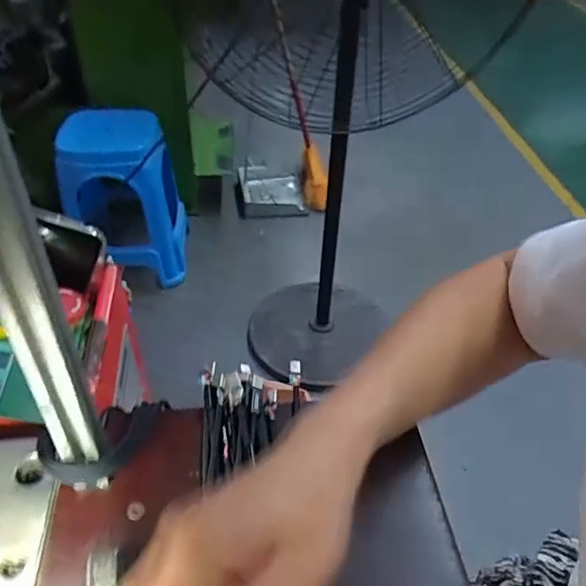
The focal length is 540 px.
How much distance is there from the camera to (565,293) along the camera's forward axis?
30.3 centimetres

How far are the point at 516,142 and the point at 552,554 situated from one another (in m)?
1.085

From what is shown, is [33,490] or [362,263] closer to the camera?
[33,490]

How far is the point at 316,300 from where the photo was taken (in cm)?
168.1

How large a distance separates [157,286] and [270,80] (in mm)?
964

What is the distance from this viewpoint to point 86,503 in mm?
313

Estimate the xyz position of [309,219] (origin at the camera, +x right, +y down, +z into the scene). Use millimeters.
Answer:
(64, -288, 2119)

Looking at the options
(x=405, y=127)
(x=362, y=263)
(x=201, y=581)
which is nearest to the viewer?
(x=201, y=581)

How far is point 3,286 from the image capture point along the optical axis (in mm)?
224

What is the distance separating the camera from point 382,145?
1203 mm

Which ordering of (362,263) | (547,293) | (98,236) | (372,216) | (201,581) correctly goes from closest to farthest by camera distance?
1. (201,581)
2. (547,293)
3. (98,236)
4. (372,216)
5. (362,263)

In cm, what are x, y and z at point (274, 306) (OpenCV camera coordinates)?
(-5.4, 3.8, 157.8)

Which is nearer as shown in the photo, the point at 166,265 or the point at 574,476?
the point at 574,476

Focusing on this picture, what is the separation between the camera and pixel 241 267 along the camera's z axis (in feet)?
5.908

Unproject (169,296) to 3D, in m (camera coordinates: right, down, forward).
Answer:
(-0.402, 0.010, 1.766)

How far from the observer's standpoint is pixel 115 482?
322mm

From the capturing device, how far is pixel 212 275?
180.5 centimetres

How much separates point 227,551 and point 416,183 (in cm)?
124.6

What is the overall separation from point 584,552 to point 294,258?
62.18 inches

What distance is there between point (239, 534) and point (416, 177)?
1218 mm

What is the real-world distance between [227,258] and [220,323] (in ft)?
0.738

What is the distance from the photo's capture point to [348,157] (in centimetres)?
125.8

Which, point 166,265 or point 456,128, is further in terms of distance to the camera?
point 166,265
